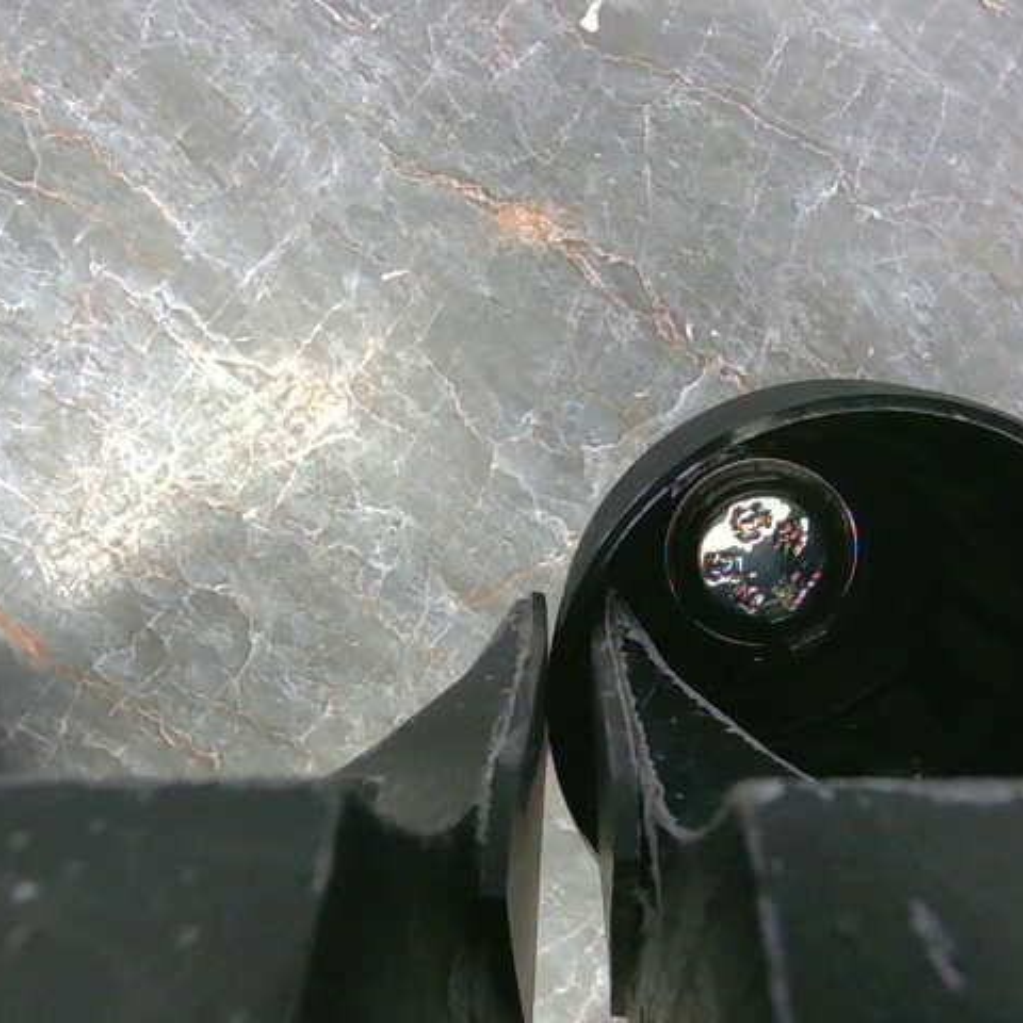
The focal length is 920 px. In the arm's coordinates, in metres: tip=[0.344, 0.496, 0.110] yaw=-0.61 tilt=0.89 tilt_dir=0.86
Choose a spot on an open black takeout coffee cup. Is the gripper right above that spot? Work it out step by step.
Open black takeout coffee cup: pixel (957, 619)
Where the gripper would land: (526, 577)
Error right in the image ≈ 0.072 m
Error up in the image ≈ -0.002 m
Image right, in the arm's axes = (cos(yaw), sin(yaw)) = (cos(-0.61), sin(-0.61)) = (0.820, -0.573)
Image up, in the arm's axes = (-sin(yaw), cos(yaw)) = (0.573, 0.820)
Move = error right × image right + error up × image up = 0.072 × (0.820, -0.573) + (-0.002) × (0.573, 0.820) = (0.058, -0.043) m
New position = tip + move = (0.344, 0.496) + (0.058, -0.043) = (0.402, 0.453) m
Length of the move = √(0.058² + (-0.043)²) = 0.072 m
Lined up (within 0.02 m)? 0.072 ≥ 0.02, so no
